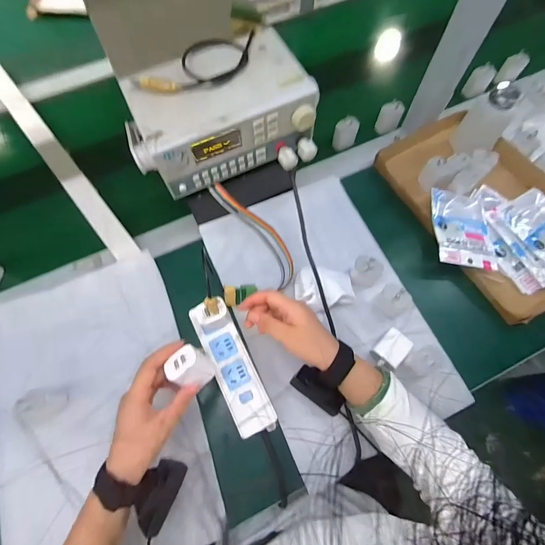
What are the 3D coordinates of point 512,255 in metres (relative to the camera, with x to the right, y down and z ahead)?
(0.388, -0.027, 0.514)

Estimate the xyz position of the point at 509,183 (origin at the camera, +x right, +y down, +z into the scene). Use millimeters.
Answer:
(424, -158, 568)

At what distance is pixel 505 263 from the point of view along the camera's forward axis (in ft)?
1.676

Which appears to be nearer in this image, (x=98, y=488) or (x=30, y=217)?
(x=98, y=488)

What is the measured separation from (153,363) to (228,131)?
28.4 cm

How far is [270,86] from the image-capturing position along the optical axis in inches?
15.18

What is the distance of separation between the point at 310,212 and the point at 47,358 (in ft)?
1.529

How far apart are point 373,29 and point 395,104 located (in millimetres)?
264

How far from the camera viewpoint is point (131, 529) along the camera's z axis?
37.5 centimetres

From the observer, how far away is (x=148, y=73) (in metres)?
0.375

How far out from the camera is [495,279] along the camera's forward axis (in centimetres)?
49.2

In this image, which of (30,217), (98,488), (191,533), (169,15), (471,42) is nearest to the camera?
(98,488)

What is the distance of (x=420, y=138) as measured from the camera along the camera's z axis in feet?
1.949

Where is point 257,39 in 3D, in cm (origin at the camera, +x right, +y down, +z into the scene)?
(-1.9, -30.2, 41.3)

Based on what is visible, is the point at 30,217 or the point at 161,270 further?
the point at 30,217

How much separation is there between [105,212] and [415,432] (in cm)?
55.7

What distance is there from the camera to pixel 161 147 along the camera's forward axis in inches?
14.34

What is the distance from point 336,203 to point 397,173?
11.5 cm

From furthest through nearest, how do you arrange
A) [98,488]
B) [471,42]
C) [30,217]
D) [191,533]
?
1. [30,217]
2. [471,42]
3. [191,533]
4. [98,488]

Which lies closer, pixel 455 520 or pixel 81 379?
pixel 455 520

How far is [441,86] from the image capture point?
515 millimetres

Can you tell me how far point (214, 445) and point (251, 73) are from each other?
48.6 centimetres

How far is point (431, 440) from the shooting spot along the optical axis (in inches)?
14.78
